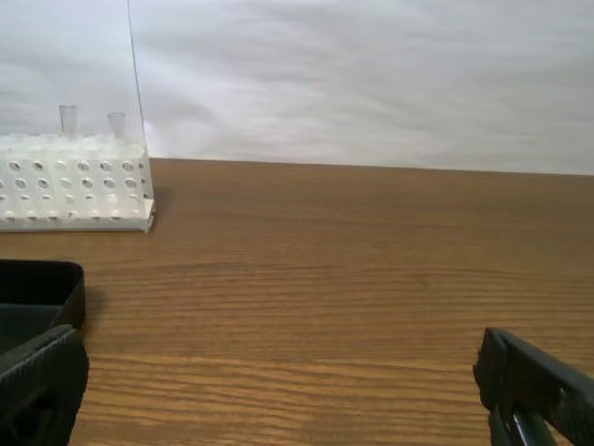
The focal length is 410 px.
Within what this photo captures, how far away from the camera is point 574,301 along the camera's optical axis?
0.398 meters

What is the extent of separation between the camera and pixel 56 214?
0.423m

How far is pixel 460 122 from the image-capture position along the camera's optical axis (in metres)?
0.616

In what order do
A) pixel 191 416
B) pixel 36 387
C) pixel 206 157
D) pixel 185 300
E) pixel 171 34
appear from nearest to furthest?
pixel 36 387 → pixel 191 416 → pixel 185 300 → pixel 171 34 → pixel 206 157

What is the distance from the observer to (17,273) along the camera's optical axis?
0.323 m

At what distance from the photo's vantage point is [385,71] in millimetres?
572

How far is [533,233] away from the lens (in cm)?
50.3

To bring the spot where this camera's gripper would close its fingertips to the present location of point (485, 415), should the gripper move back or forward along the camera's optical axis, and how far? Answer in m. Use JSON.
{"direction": "forward", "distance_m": 0.184}

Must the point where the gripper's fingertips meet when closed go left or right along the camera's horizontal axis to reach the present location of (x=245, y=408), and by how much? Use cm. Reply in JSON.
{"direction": "left", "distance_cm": 3.1}

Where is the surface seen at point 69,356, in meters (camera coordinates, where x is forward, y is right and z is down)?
(0.090, -0.052, 0.030)

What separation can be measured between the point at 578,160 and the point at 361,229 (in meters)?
0.420

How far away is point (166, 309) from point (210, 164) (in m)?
0.313

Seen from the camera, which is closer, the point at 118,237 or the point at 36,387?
the point at 36,387

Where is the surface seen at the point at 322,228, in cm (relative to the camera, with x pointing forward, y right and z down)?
(47.9, 2.9, 0.7)

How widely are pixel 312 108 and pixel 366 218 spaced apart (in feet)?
0.645

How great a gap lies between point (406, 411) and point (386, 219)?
10.41 inches

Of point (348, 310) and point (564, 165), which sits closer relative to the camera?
point (348, 310)

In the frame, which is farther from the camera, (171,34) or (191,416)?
(171,34)

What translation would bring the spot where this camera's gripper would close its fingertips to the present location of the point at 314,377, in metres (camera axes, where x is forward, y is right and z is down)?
(0.201, 0.017, 0.083)

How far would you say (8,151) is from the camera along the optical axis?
38.8 cm

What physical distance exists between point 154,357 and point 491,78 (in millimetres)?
565

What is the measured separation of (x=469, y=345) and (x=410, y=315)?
53 mm

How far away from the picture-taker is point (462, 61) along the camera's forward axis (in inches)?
22.42

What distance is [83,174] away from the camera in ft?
1.321

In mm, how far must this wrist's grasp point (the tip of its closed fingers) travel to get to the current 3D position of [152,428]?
207

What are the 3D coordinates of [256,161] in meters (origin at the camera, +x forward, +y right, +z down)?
(0.635, -0.064, -0.096)

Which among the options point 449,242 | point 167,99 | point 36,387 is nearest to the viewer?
point 36,387
